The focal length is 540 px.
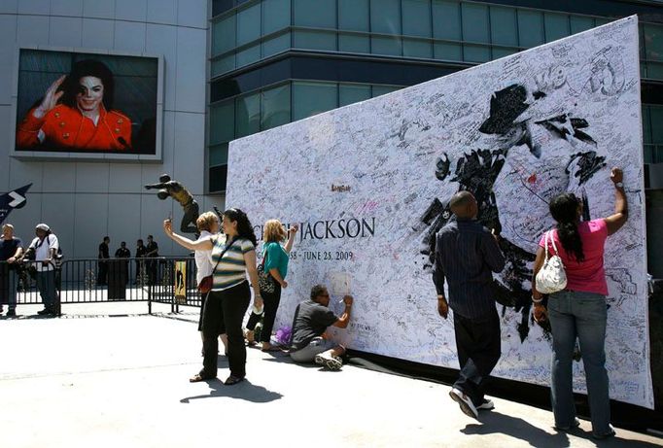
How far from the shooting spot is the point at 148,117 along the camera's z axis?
2320 centimetres

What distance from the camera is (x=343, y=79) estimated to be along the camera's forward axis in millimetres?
21234

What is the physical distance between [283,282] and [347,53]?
1620 centimetres

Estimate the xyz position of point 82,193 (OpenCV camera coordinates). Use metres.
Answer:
(-10.52, -1.27, 22.72)

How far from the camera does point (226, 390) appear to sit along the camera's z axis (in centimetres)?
520

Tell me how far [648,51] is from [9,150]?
2831cm

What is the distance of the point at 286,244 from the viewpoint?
740 centimetres

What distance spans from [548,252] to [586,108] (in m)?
1.35

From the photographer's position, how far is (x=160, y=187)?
35.0 ft

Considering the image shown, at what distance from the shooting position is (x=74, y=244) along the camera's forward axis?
2241cm

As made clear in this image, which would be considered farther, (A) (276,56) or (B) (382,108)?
(A) (276,56)

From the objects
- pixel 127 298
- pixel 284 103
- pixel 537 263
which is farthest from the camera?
pixel 284 103

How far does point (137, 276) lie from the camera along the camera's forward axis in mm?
13398

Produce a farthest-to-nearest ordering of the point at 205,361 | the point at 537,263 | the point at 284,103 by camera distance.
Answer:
1. the point at 284,103
2. the point at 205,361
3. the point at 537,263

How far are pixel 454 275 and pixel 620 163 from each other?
153 cm

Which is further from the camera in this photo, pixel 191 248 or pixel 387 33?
pixel 387 33

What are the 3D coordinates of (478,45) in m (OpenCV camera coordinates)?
(6.16, -7.49, 22.55)

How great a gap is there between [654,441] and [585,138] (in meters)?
2.31

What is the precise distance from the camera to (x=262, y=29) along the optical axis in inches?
872

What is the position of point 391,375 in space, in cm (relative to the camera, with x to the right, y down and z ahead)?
(64, 164, 581)

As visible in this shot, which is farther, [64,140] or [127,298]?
[64,140]

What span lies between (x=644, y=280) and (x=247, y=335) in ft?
16.9

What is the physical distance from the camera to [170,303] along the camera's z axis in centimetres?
1241
